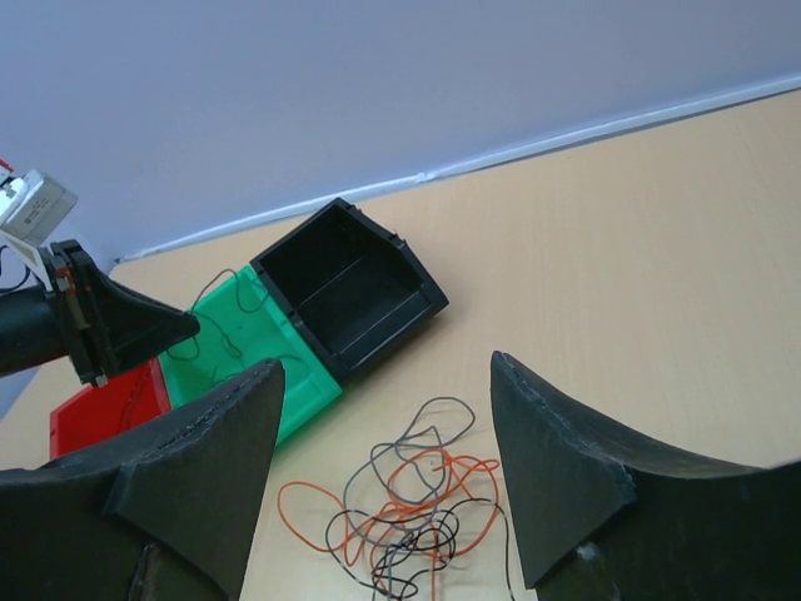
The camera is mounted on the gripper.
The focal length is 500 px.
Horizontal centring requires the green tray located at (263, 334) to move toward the right.
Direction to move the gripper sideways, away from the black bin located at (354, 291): right.
